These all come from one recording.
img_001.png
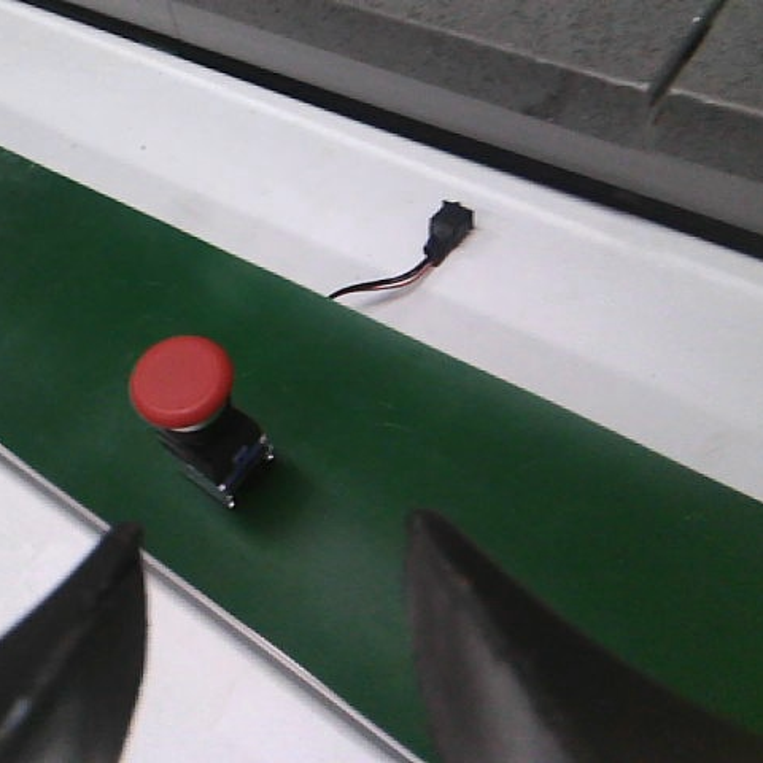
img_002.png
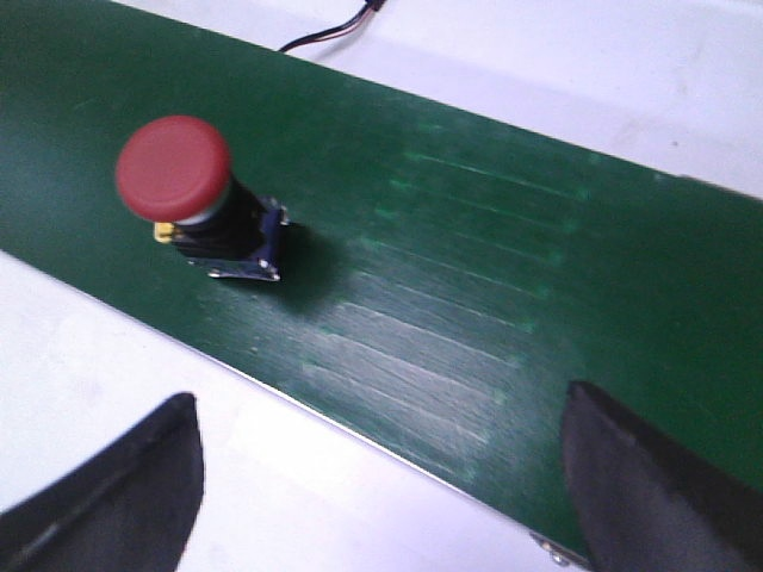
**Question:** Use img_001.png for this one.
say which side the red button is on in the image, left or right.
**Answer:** left

